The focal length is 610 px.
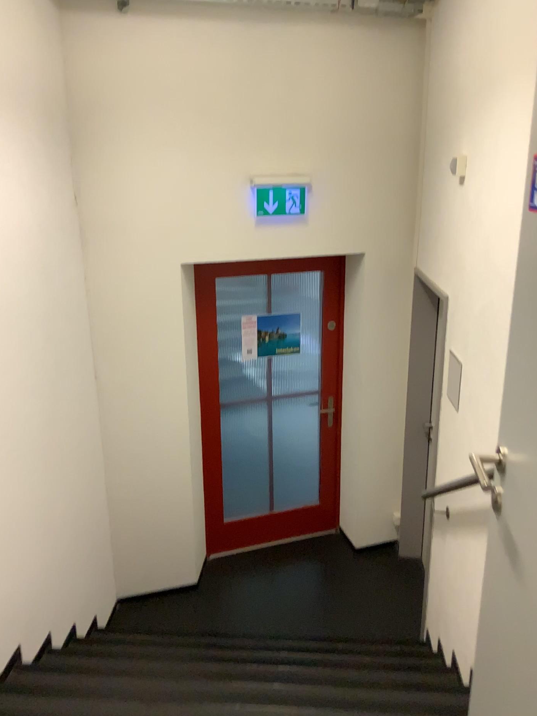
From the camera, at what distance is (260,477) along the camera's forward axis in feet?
14.2

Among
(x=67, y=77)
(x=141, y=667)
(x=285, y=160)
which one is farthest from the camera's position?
(x=285, y=160)

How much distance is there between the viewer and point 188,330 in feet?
12.4

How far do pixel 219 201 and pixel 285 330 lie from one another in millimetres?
1064

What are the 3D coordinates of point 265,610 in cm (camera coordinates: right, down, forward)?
(-2, 153, 371)

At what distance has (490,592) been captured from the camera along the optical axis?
3.91 ft

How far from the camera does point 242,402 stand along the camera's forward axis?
13.8 feet

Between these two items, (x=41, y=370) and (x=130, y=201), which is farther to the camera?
(x=130, y=201)

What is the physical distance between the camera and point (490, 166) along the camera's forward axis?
82.5 inches

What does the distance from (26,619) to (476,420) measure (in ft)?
6.60

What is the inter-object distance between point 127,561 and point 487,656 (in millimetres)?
2953

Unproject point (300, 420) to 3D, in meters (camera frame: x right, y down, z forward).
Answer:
(0.23, 0.44, 4.36)

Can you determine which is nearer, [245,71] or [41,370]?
[41,370]

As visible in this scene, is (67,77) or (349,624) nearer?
(67,77)

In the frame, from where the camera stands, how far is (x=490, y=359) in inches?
80.2

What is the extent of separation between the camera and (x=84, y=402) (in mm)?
3236

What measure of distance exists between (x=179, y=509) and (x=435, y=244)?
7.29 feet

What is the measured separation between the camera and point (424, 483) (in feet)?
12.9

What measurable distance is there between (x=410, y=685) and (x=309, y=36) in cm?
315

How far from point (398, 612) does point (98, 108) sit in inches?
128

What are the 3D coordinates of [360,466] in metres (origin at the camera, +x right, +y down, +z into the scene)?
(0.62, 0.73, 4.12)

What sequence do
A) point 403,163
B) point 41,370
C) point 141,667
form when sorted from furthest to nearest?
1. point 403,163
2. point 41,370
3. point 141,667

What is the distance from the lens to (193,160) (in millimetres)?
3274
